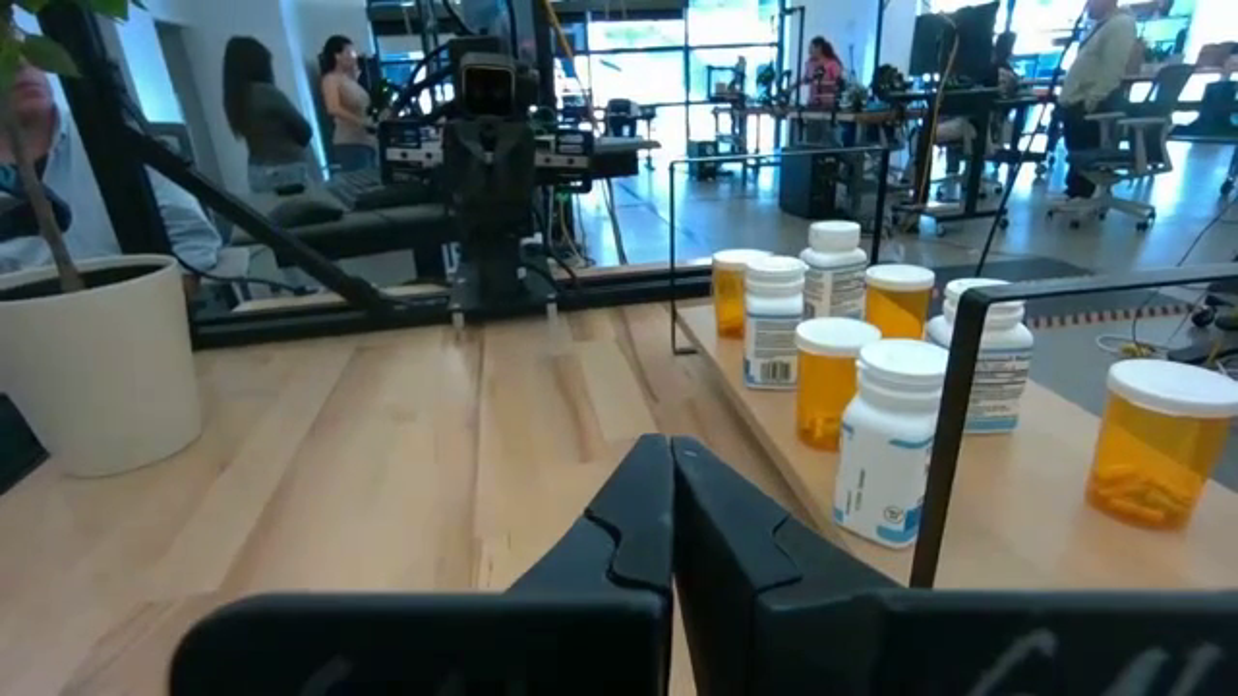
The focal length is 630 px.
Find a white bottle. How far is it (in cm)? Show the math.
Pixel: (892, 408)
Edge pixels: (870, 539), (903, 339)
Apparent span = √((903 - 870)² + (539 - 339)²) = 203 px
Real span ≈ 9.1 cm
Distance = focal length × real span / apparent span = 630 × 9.1 / 203 = 28.2 cm
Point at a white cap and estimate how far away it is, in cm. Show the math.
Pixel: (832, 337)
Edge pixels: (795, 337), (879, 337)
Apparent span = 879 - 795 = 84 px
Real span ≈ 4.3 cm
Distance = focal length × real span / apparent span = 630 × 4.3 / 84 = 32.2 cm
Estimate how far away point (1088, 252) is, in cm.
319.7
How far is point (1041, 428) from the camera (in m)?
0.366
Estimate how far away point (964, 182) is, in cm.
386.1
